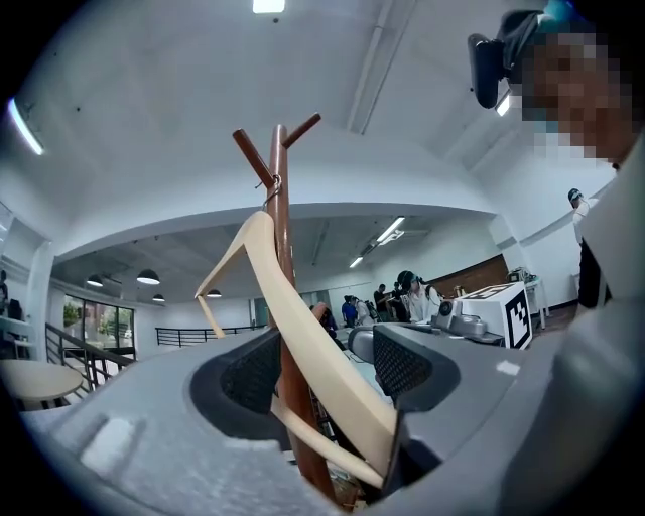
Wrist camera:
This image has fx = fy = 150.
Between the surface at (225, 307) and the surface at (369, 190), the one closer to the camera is the surface at (369, 190).
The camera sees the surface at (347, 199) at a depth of 128 cm.
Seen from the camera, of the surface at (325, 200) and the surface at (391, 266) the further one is the surface at (391, 266).
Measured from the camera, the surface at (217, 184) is 115 cm away.
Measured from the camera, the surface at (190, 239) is 325 cm away.
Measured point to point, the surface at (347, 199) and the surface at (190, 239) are 420 cm apart.
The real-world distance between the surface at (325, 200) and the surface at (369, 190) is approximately 47 cm.
